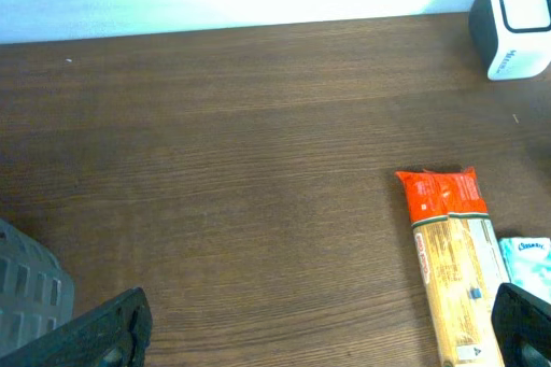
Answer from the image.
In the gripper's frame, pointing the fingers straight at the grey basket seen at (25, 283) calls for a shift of 22.3 centimetres left and 11.0 centimetres down.
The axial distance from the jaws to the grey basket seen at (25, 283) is 12.7 centimetres.
